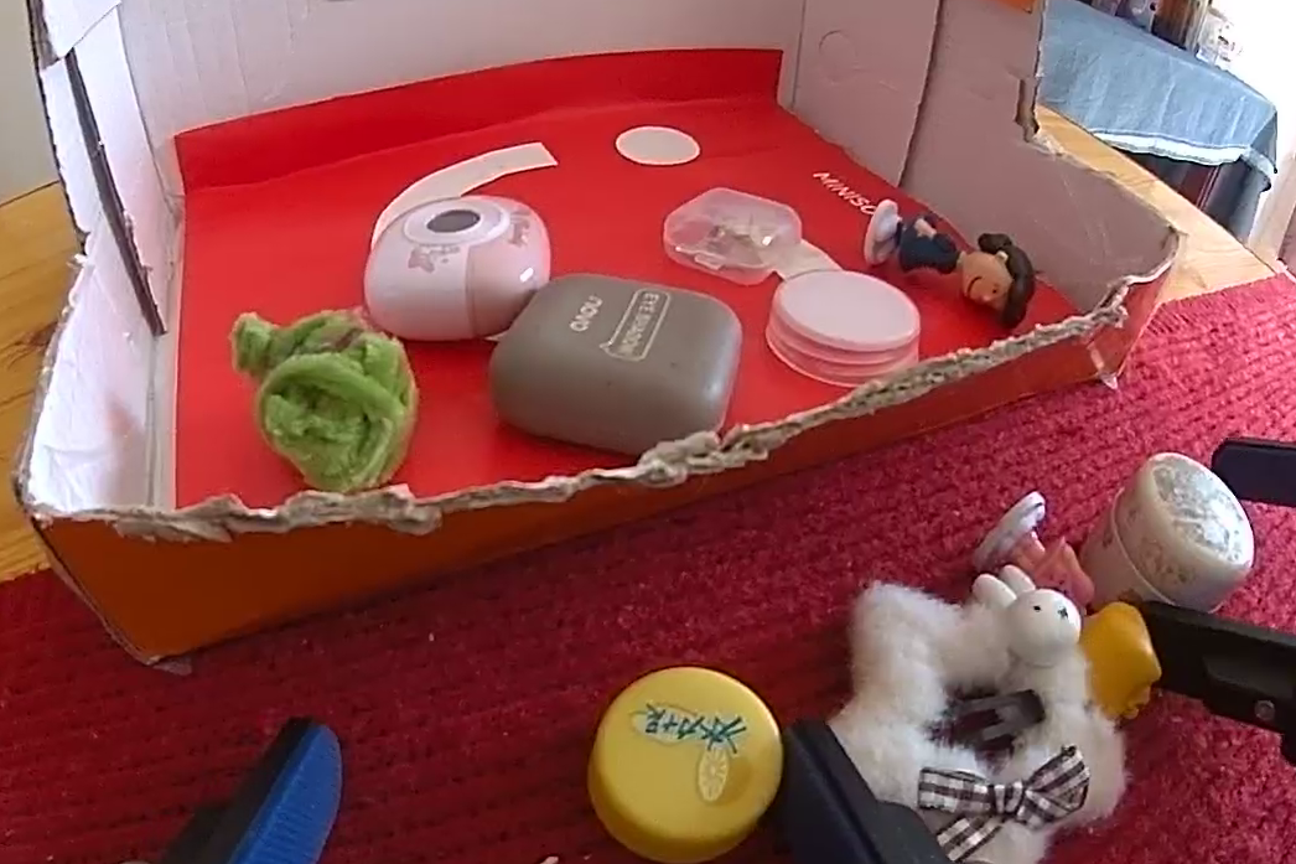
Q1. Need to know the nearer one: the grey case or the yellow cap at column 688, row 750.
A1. The yellow cap

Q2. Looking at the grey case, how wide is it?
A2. 4.8 centimeters

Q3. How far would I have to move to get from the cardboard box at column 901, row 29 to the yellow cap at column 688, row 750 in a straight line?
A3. 27.5 centimeters

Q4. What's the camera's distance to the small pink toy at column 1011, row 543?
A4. 13.3 centimeters

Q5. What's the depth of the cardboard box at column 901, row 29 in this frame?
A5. 22.1 centimeters

